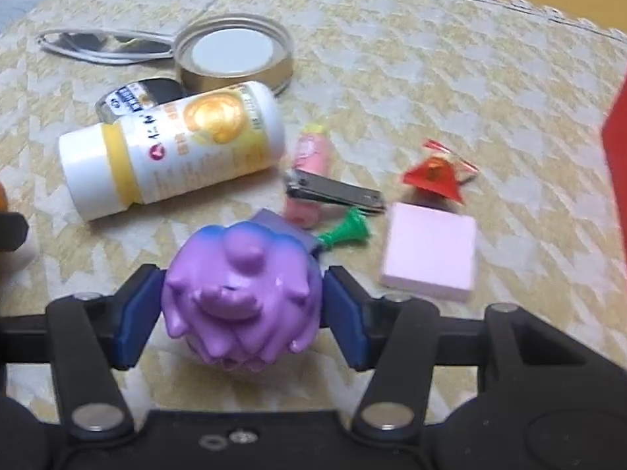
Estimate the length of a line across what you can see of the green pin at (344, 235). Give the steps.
Physical size ≈ 2.4 cm
Edge pixels: (327, 250), (366, 219)
Apparent size = √((366 − 327)² + (250 − 219)²) = 50 px
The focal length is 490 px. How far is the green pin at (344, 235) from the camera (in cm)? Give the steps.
Distance = focal length × physical size / apparent size = 490 × 2.4 / 50 = 23.5 cm
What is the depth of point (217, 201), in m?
0.253
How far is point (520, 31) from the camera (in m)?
0.354
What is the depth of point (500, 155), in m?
0.263
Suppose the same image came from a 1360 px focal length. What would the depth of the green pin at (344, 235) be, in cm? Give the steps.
Distance = focal length × physical size / apparent size = 1360 × 2.4 / 50 = 65.3 cm
